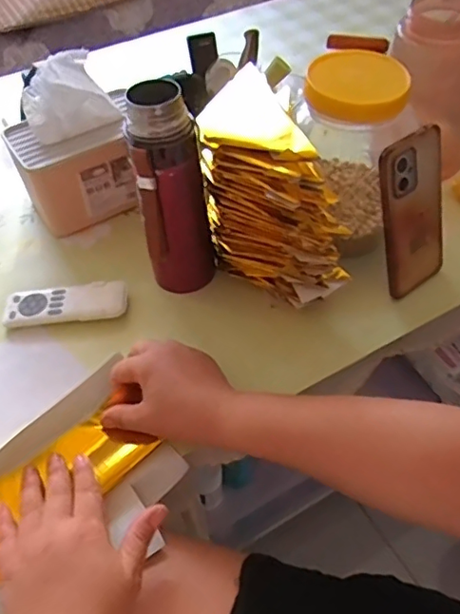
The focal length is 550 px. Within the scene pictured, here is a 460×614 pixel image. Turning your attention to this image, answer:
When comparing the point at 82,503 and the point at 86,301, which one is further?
the point at 86,301

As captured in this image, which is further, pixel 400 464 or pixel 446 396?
pixel 446 396

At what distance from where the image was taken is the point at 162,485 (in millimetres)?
470

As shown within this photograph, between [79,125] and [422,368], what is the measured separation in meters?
0.613

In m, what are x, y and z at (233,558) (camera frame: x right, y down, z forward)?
(0.003, 0.206, 0.457)

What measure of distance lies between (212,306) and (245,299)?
0.036 meters

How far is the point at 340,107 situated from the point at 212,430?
0.302 m

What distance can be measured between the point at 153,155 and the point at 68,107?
21.8 centimetres

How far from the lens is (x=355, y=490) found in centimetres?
39.3

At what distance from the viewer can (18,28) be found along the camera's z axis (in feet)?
4.252

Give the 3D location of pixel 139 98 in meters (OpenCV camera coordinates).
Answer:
(-0.075, -0.172, 0.456)

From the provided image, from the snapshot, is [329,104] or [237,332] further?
[237,332]

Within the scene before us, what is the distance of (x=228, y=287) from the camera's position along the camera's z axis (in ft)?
1.960

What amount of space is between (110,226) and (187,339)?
18.7 cm

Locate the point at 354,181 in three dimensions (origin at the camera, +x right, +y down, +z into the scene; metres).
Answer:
(0.139, -0.141, 0.613)

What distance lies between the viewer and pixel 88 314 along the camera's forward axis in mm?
567

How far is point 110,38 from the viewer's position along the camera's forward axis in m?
1.381

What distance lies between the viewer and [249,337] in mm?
566

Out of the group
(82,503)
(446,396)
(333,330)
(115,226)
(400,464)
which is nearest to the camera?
(400,464)

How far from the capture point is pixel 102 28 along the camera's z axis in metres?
1.353

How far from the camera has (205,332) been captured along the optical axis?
1.888 ft

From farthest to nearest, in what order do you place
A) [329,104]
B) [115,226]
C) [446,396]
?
[446,396] → [115,226] → [329,104]

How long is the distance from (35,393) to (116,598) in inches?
8.90
